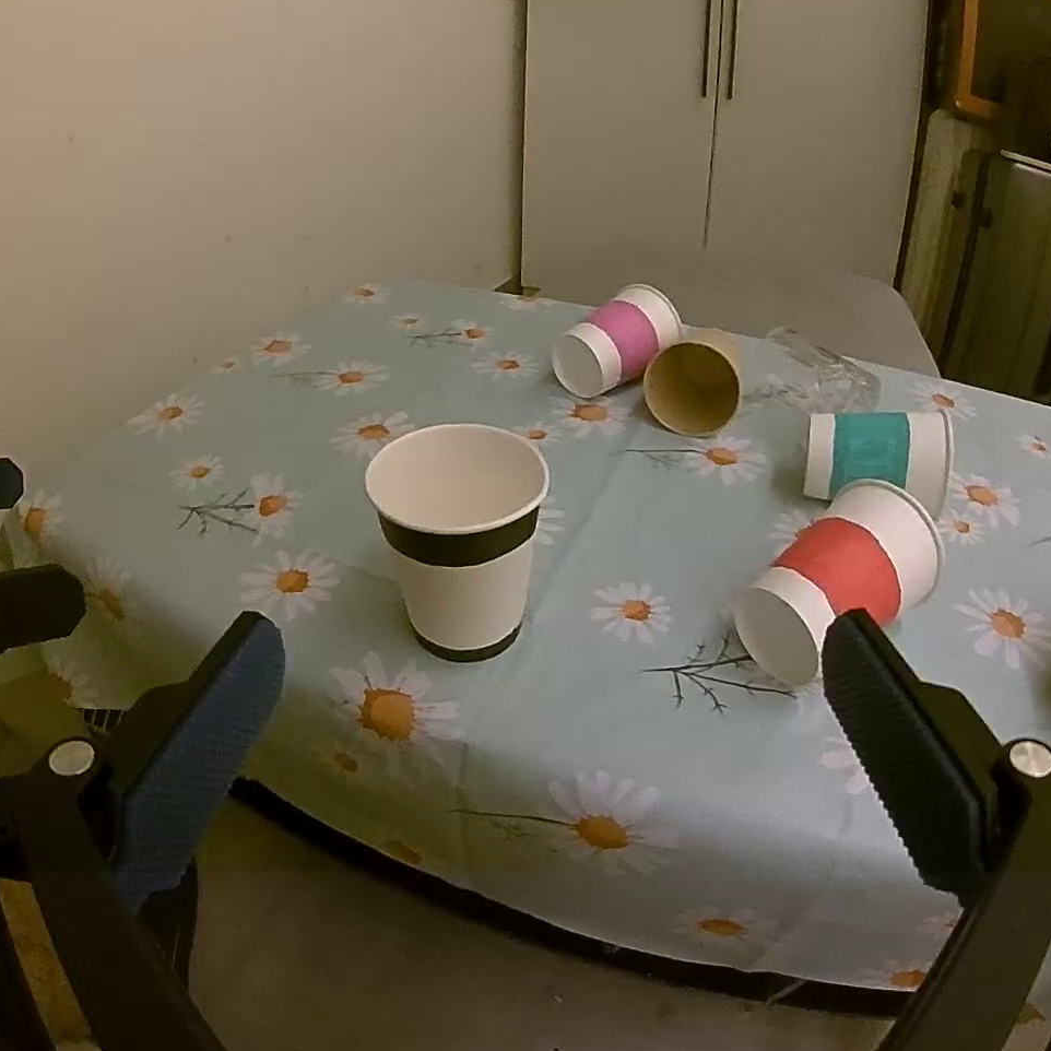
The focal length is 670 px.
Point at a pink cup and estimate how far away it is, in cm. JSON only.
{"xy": [601, 353], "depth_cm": 49.1}
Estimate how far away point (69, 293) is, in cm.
64.3
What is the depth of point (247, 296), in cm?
95.1
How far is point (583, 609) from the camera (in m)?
0.330
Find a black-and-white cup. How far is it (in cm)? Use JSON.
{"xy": [456, 495], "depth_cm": 26.5}
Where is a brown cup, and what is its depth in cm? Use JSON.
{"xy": [693, 387], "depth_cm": 47.5}
